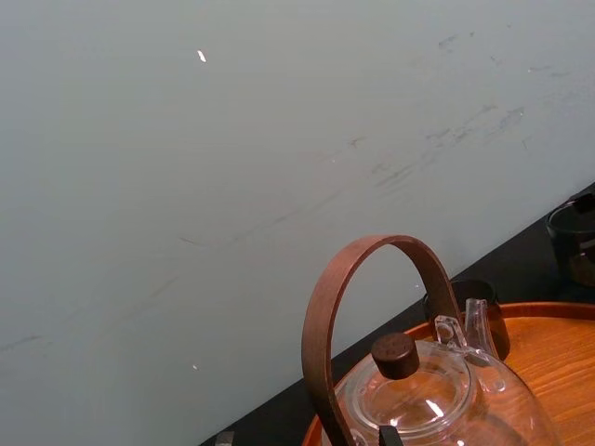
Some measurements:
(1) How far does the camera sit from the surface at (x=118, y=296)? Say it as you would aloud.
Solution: three hundred sixty-two millimetres
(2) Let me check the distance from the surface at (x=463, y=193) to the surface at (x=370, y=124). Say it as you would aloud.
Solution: one hundred sixty-one millimetres
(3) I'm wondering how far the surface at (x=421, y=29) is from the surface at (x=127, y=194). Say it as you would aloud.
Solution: three hundred sixty-five millimetres
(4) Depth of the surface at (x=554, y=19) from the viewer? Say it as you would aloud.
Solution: four hundred seventy-three millimetres
